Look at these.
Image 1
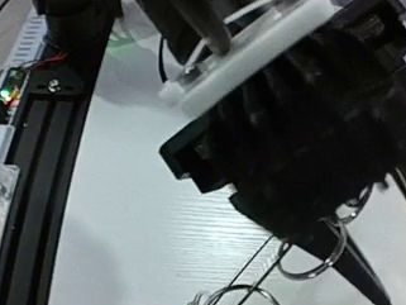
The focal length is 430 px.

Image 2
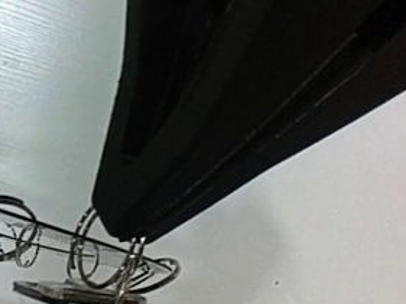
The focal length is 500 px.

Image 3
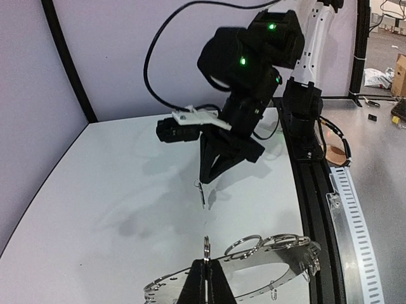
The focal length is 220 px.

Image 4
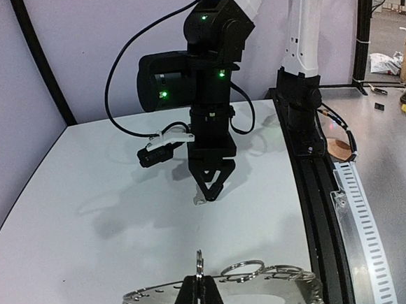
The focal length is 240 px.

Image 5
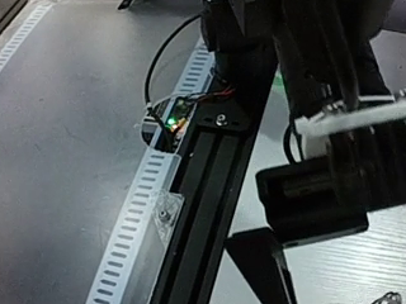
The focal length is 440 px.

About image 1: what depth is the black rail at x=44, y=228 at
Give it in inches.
15.8
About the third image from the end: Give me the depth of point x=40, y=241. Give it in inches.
15.6
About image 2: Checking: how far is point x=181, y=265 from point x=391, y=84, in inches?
13.0
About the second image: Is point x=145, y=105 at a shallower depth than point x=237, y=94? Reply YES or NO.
NO.
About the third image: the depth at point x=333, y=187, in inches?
14.9
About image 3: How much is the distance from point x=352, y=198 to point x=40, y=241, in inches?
27.4
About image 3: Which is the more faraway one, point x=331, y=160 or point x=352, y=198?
point x=331, y=160
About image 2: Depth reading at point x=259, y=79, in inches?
3.1
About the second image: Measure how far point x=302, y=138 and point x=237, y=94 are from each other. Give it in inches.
0.8
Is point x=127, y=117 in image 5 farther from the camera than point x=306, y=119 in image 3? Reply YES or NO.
YES.
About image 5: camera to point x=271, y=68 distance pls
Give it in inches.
23.2
